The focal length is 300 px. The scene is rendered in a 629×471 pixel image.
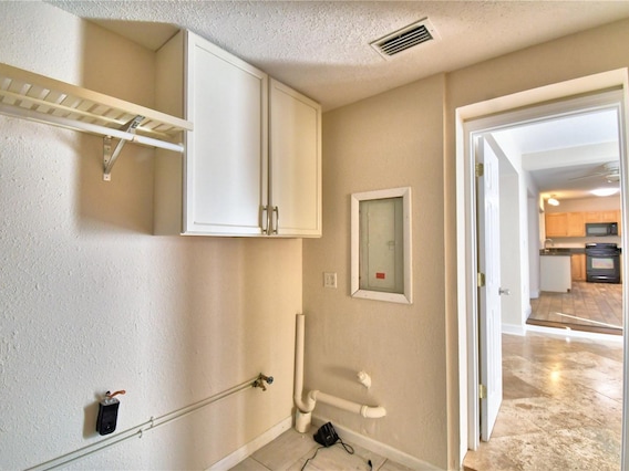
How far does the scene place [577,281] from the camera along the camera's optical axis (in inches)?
361

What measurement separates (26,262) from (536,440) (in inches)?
124

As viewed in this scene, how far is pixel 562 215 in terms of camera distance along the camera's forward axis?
30.2 feet

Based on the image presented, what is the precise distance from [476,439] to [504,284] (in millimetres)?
3344

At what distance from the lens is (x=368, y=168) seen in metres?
2.08

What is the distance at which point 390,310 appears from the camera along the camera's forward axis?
6.40 feet

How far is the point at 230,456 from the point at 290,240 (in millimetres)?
1447

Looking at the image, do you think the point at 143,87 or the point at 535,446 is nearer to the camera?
the point at 143,87

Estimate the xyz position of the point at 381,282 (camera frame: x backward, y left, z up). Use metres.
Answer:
(-2.03, -0.46, -0.32)

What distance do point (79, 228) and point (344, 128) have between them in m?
1.72

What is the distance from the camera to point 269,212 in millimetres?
1720

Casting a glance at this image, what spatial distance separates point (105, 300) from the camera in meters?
1.37

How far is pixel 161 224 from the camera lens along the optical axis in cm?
146

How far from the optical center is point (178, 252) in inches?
64.1

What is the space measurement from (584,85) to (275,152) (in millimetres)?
1632

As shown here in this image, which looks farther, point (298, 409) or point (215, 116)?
point (298, 409)

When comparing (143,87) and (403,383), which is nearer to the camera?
(143,87)

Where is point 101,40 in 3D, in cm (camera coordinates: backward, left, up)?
(-139, 99, 91)

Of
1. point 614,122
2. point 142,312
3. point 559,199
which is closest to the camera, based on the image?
point 142,312

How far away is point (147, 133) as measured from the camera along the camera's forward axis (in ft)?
4.74

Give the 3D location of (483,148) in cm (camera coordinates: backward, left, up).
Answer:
(-200, -115, 59)

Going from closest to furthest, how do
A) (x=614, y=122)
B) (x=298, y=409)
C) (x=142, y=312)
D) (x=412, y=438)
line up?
1. (x=142, y=312)
2. (x=412, y=438)
3. (x=298, y=409)
4. (x=614, y=122)

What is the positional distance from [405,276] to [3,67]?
195 cm
